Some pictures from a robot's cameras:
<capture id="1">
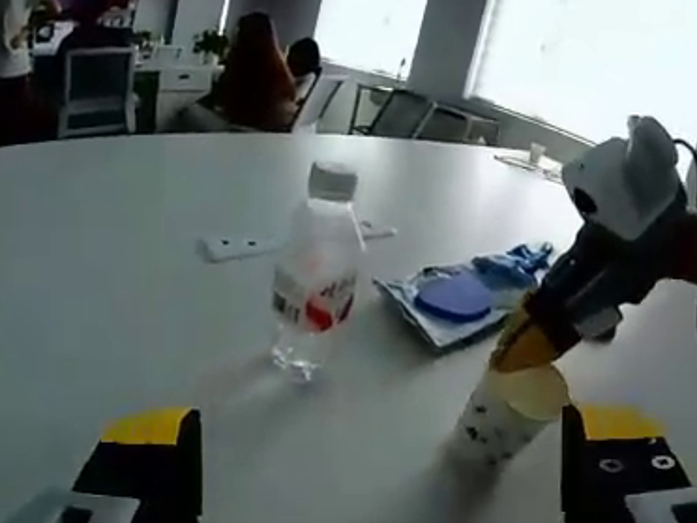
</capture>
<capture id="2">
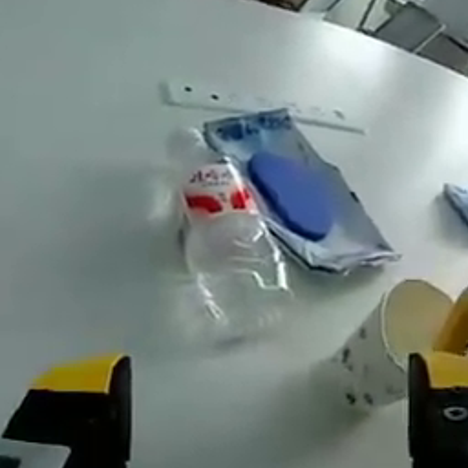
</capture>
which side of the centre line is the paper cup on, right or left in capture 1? right
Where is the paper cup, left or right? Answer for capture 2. right
